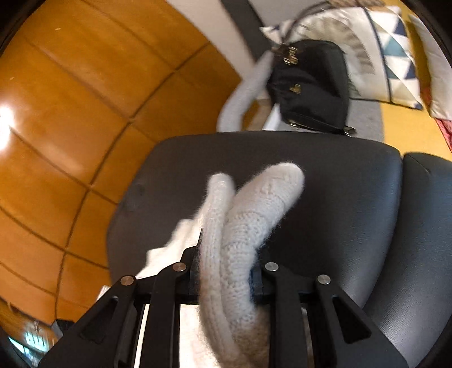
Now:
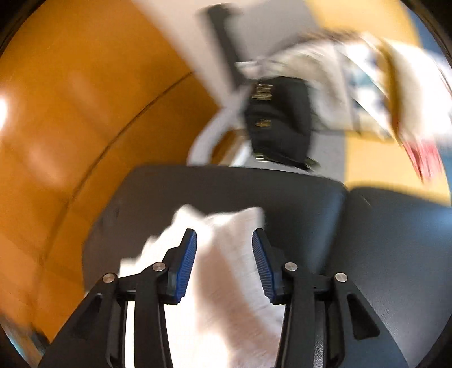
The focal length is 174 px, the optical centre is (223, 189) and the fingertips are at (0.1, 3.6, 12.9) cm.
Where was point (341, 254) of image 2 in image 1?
[410, 227]
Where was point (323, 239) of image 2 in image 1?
[388, 208]
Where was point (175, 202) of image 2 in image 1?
[205, 173]
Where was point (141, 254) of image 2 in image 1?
[170, 243]
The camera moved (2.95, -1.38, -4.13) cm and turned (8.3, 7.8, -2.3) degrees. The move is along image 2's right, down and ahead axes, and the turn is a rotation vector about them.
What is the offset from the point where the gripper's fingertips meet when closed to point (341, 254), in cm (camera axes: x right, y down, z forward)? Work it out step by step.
Match in image 1: (410, 227)
Lens distortion: too large to triangulate
Depth by eye: about 14.2 cm
Right of the camera: about 12.5 cm
Down from the camera: about 6.9 cm
From the fingertips = (right, down, depth) - fingertips = (12.5, 6.9, 14.2) - (0.1, 3.6, 12.9) = (12.4, 3.3, 1.3) cm
Would the fingertips close on that exact spot? no
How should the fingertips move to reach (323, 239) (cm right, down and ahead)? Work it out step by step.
Match in image 1: (388, 208)
Lens distortion: too large to triangulate
Depth by eye: about 16.5 cm
Right of the camera: about 11.2 cm
Down from the camera: about 5.6 cm
From the fingertips = (right, down, depth) - fingertips = (11.2, 5.6, 16.5) - (0.1, 3.6, 12.9) = (11.1, 2.0, 3.6) cm
Would the fingertips close on that exact spot? no
